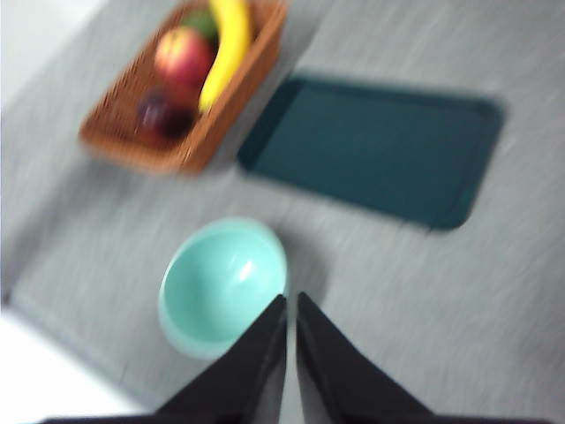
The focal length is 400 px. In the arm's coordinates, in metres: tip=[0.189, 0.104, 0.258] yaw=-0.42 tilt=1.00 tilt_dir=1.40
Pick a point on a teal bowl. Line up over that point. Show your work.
Teal bowl: pixel (226, 273)
Spot straight below the gripper: (395, 408)
Error right in the image ≈ -0.149 m
Error up in the image ≈ 0.125 m
Image right, in the arm's axes = (cos(yaw), sin(yaw)) = (cos(-0.42), sin(-0.42)) = (0.913, -0.408)
Image up, in the arm's axes = (-sin(yaw), cos(yaw)) = (0.408, 0.913)
Move = error right × image right + error up × image up = -0.149 × (0.913, -0.408) + 0.125 × (0.408, 0.913) = (-0.085, 0.175) m
Goal = tip + move = (0.189, 0.104) + (-0.085, 0.175) = (0.104, 0.279) m
Length of the move = √((-0.085)² + 0.175²) = 0.195 m
Already lined up (within 0.02 m)? 0.195 ≥ 0.02, so no
